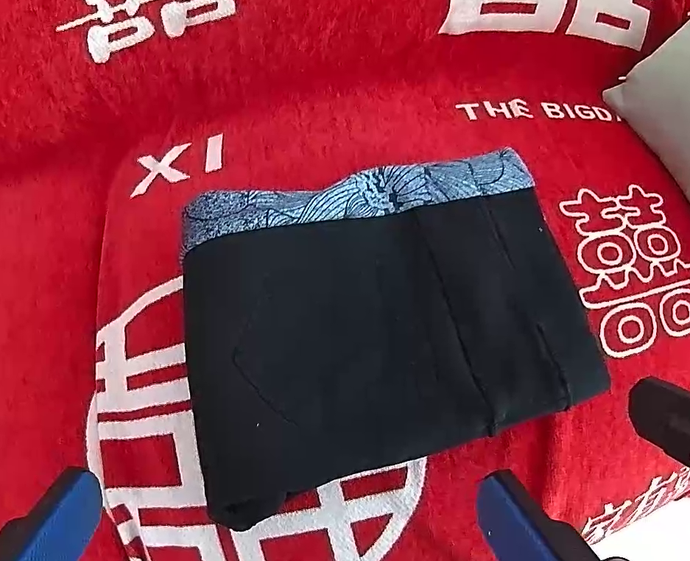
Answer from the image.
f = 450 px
the spot at (426, 104) depth from viewpoint (meters) = 0.44
the spot at (413, 442) depth (meters) = 0.25
farther target (the spot at (562, 263), the pants at (239, 512)) = spot at (562, 263)
the spot at (573, 33) vs the spot at (359, 459) farther = spot at (573, 33)
farther one between the spot at (355, 151) and the spot at (25, 472) = spot at (355, 151)
the pants at (239, 512)–the spot at (426, 104) distance (meters) = 0.40
